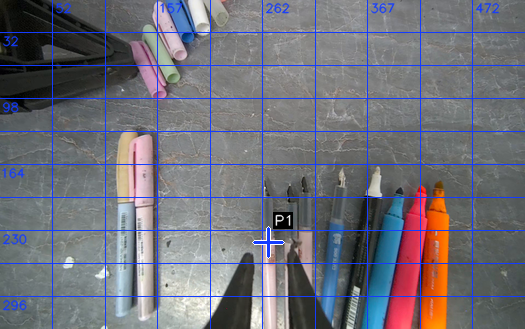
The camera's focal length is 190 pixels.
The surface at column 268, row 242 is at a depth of 15 cm.
